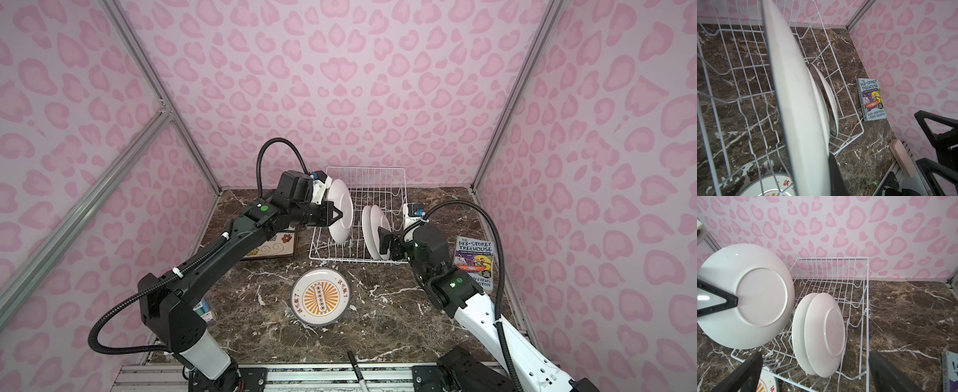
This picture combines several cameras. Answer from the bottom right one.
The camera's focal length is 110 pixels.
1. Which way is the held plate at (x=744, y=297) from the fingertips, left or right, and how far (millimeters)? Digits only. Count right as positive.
-119
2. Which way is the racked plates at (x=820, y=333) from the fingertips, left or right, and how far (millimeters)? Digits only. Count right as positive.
+15
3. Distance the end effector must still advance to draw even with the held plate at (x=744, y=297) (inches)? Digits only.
4.1
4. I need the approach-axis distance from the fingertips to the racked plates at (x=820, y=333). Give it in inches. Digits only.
4.6
